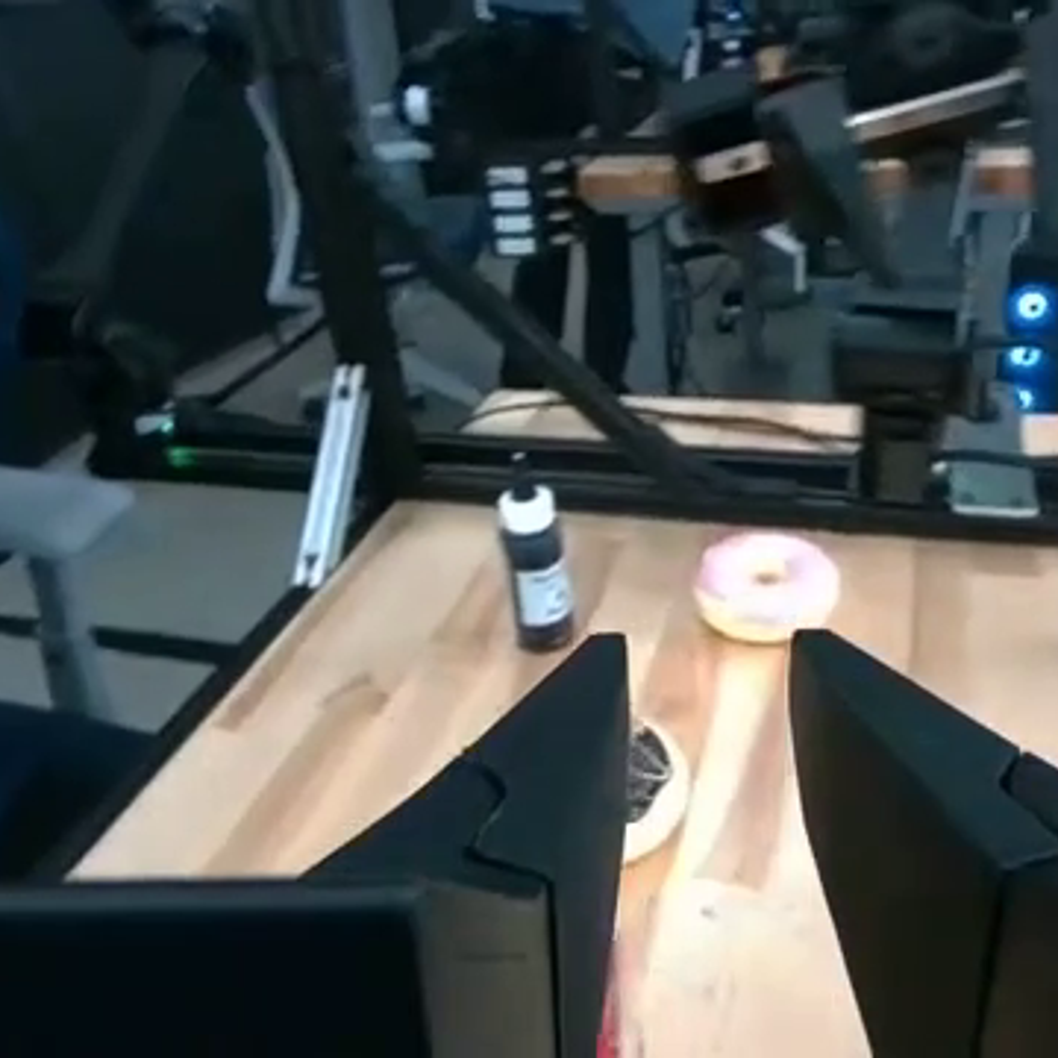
Were this image turned on its side clockwise, would the pink donut be shown below or above the small bottle located at [530, 512]? below
Making a two-panel strip of the pink donut and the small bottle located at [530, 512] arranged as they are in the photo, which panel goes on the right, the pink donut or the small bottle located at [530, 512]? the pink donut
